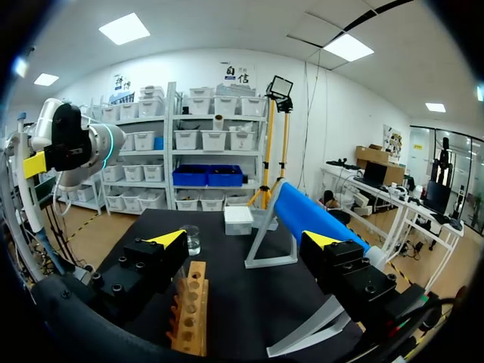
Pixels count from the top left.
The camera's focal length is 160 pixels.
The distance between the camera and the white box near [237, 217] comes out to 60.0cm.
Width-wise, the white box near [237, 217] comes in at 10.4cm.
